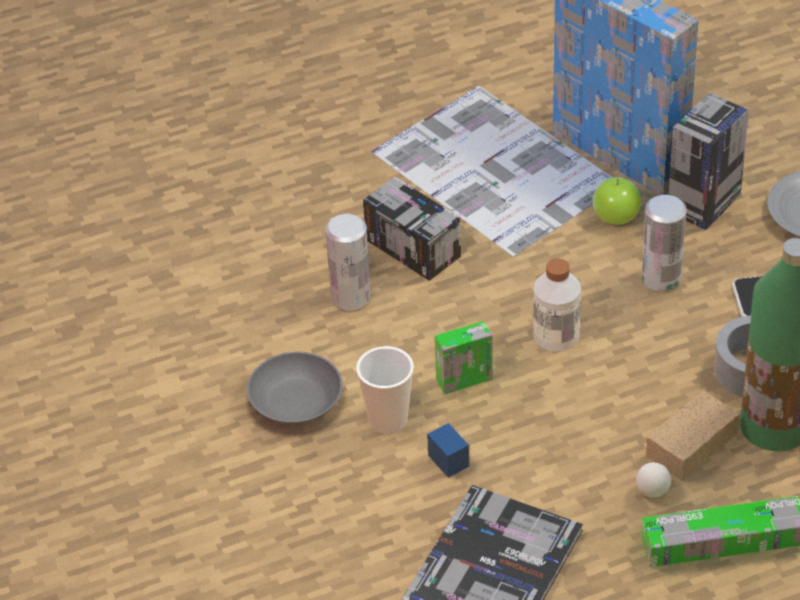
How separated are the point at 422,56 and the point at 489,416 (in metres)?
0.728

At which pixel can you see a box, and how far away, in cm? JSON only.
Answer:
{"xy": [623, 82], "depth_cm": 316.2}

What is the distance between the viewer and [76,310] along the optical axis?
10.241 feet

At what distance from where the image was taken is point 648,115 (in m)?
3.162

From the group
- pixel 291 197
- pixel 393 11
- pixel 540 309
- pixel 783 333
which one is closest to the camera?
pixel 783 333

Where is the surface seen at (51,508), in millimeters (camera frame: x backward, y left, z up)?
(-2879, 431, -258)

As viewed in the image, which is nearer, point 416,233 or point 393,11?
point 416,233

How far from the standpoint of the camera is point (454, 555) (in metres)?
2.790

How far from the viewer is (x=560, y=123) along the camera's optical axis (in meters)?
3.314

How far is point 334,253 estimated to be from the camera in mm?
3030

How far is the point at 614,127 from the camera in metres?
3.230

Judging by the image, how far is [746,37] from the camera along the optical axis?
11.415 feet

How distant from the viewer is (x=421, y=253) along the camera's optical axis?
3112 mm

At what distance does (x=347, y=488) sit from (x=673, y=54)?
2.366 ft

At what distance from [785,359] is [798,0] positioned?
3.046 ft

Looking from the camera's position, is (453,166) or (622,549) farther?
(453,166)

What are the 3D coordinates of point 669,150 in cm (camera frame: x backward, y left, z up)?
(-318.4, -36.8, 20.4)

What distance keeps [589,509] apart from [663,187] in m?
0.574
